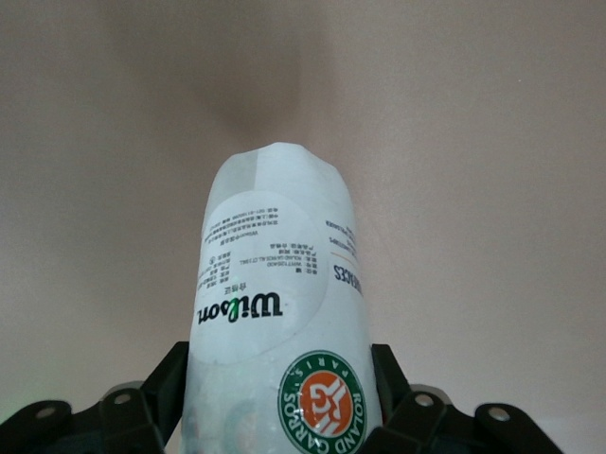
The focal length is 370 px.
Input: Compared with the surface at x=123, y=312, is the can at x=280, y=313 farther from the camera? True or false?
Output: false
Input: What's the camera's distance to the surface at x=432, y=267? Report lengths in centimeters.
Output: 32.4 centimeters
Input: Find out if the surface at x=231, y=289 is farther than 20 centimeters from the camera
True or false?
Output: false
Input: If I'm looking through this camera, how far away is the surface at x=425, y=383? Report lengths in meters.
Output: 0.410 meters
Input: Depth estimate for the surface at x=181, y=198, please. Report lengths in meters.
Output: 0.284 meters
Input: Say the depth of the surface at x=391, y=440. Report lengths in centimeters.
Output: 8.5 centimeters
